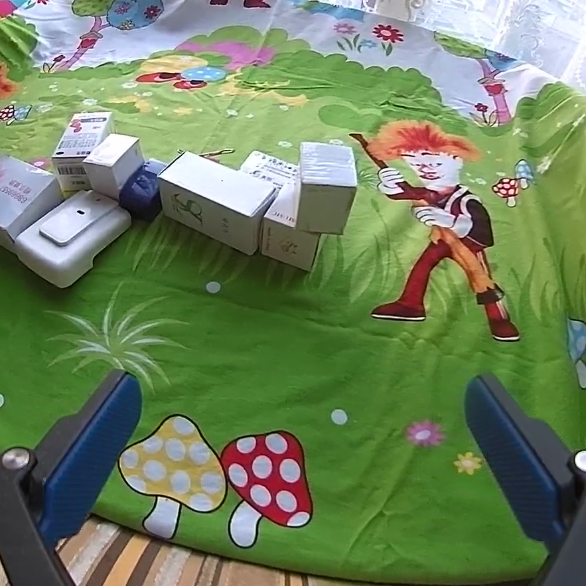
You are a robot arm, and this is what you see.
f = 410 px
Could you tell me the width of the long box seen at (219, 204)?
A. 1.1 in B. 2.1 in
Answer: B. 2.1 in
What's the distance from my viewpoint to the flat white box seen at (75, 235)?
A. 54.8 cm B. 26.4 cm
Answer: B. 26.4 cm
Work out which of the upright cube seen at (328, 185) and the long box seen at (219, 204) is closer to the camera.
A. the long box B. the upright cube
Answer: B. the upright cube
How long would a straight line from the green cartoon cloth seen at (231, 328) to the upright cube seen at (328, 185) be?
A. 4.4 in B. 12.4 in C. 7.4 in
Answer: A. 4.4 in
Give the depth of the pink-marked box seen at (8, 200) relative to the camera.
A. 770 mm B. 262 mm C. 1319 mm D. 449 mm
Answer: B. 262 mm
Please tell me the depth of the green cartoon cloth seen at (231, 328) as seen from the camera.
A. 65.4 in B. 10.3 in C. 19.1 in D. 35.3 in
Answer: B. 10.3 in
